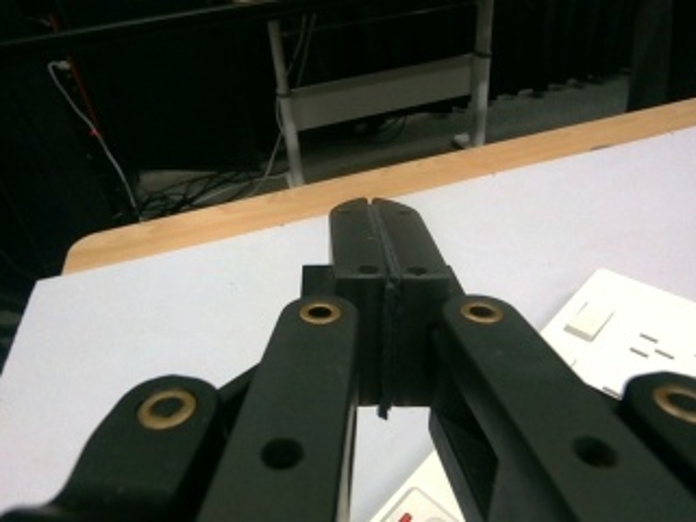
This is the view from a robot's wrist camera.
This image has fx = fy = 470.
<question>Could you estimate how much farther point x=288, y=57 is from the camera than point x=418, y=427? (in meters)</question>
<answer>1.60</answer>
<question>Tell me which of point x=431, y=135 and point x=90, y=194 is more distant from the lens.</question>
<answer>point x=431, y=135</answer>
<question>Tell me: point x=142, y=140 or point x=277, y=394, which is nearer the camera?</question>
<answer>point x=277, y=394</answer>
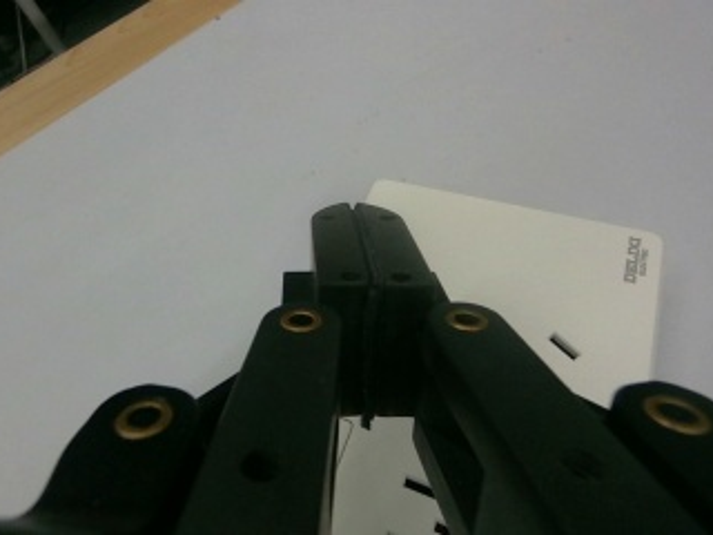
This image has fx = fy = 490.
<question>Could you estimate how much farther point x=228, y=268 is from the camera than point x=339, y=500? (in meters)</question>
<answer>0.07</answer>
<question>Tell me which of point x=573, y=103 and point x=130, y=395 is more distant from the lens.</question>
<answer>point x=573, y=103</answer>
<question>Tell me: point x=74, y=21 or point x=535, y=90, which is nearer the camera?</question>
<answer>point x=535, y=90</answer>
